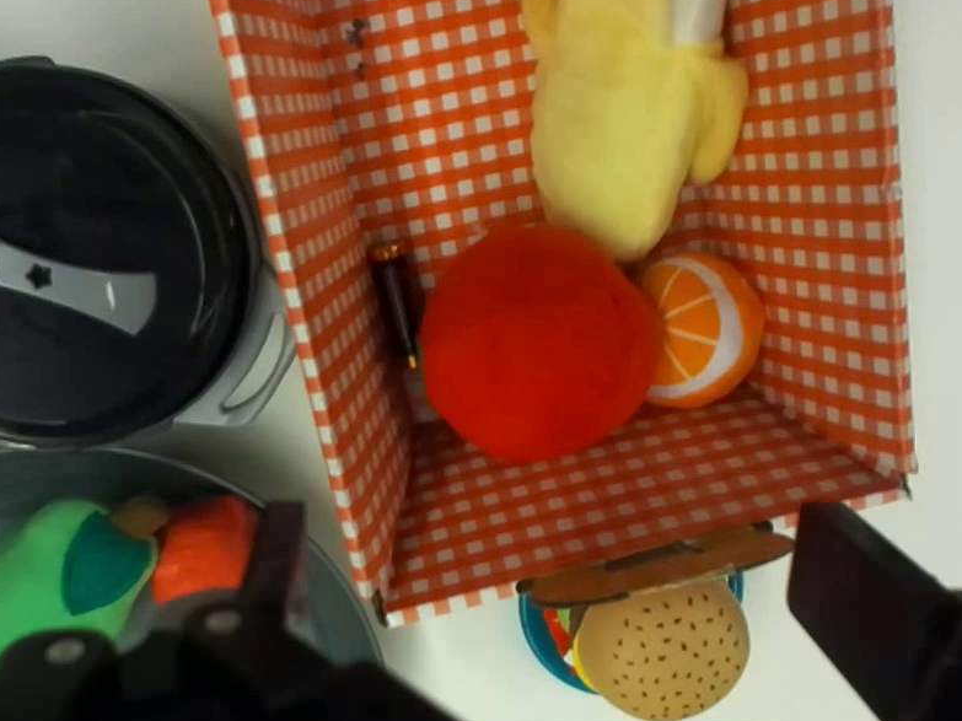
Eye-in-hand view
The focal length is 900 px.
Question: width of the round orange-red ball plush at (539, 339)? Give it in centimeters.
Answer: 7.9 cm

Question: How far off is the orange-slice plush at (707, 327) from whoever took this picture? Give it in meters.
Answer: 0.314 m

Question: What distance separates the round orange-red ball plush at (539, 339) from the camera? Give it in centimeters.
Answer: 28.7 cm

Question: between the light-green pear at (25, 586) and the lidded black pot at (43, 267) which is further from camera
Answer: the light-green pear

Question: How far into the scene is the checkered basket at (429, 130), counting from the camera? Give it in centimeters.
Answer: 33.8 cm

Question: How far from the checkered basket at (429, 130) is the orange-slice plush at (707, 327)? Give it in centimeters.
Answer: 12.4 cm

